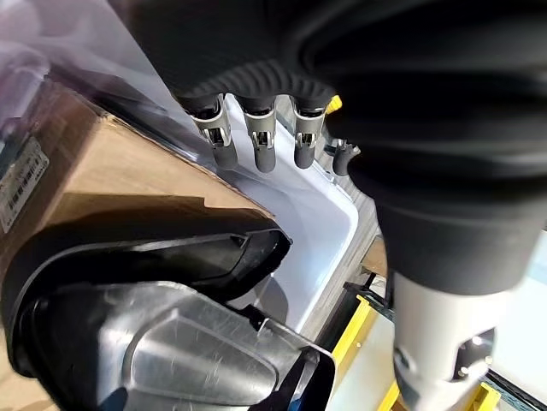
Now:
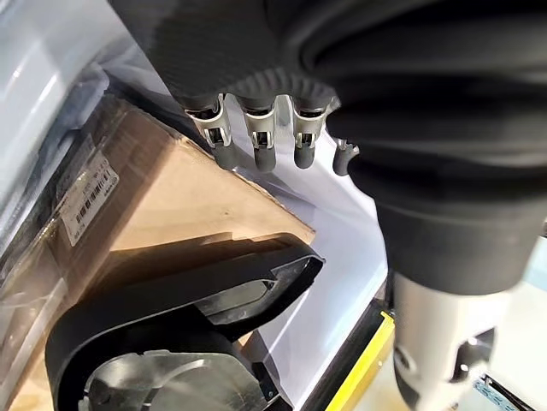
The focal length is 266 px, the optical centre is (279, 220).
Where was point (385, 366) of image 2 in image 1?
[363, 347]
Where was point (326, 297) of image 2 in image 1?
[289, 278]
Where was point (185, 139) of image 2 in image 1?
[111, 118]
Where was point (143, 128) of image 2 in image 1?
[72, 109]
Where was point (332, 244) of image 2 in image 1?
[293, 226]
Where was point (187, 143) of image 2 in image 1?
[115, 121]
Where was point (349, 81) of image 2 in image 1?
on the gripper
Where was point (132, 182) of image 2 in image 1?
[61, 164]
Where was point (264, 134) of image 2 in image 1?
on the gripper
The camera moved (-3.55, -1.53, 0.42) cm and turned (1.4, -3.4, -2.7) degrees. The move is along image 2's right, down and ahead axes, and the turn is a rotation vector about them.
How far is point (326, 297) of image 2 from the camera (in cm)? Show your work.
Same point in image 1: (289, 278)
Lens distortion: small
Without the rotation = (289, 278) rotated by (-1.4, 3.4, 2.7) degrees = (302, 286)
Disparity in x = 302 - 326 = -24 px
Pixels from centre = 302 - 279 = 23 px
Depth = (focal length * move right - pixels from centre * move ahead) / disparity = (266 * (-3.55) - 23 * 0.42) / (-24) = (-944.3 - 9.66) / (-24) = -953.96 / (-24) = 39.7 cm
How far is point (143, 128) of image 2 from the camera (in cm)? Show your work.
Same point in image 1: (72, 109)
Lens distortion: small
Without the rotation = (72, 109) rotated by (-1.4, 3.4, 2.7) degrees = (103, 112)
Disparity in x = 103 - 143 = -40 px
Pixels from centre = 103 - 279 = -176 px
Depth = (focal length * move right - pixels from centre * move ahead) / disparity = (266 * (-3.55) - (-176) * 0.42) / (-40) = (-944.3 - (-73.92)) / (-40) = -870.38 / (-40) = 21.8 cm
